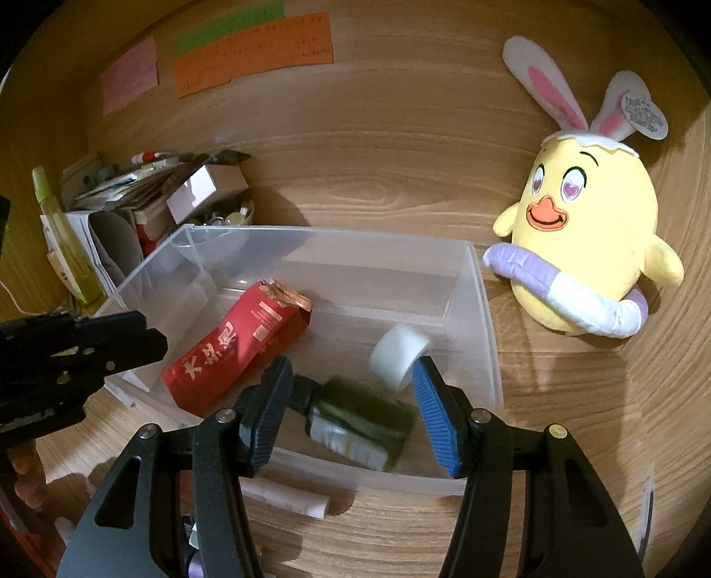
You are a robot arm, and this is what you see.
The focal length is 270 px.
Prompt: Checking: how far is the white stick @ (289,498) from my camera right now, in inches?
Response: 4.6

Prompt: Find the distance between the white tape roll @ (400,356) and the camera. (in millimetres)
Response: 167

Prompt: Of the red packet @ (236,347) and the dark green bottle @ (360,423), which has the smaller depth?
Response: dark green bottle

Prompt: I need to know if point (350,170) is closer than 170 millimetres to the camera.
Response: Nope.

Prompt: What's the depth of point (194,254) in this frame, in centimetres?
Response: 24.0

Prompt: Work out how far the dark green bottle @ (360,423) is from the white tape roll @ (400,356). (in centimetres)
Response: 5.2

